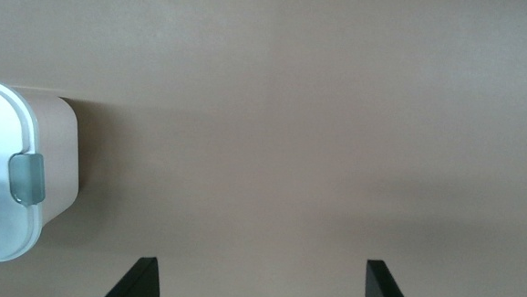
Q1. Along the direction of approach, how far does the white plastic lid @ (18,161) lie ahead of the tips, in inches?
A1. 10.8 inches

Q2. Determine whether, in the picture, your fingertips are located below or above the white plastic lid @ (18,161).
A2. Below

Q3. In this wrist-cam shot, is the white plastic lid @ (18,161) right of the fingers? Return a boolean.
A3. False

